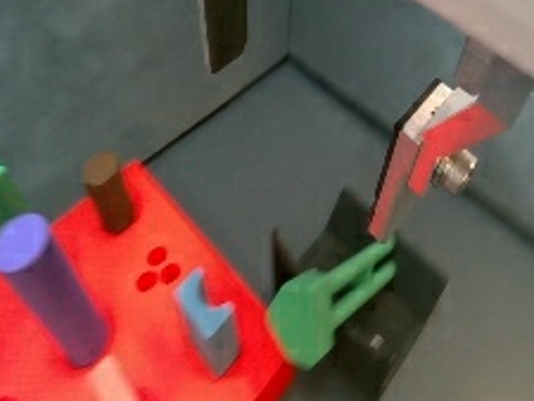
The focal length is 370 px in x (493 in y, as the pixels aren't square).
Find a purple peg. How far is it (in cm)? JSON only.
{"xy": [24, 250], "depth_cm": 21.6}
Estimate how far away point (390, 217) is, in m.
0.127
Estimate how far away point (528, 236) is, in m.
0.391
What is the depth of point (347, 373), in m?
0.317
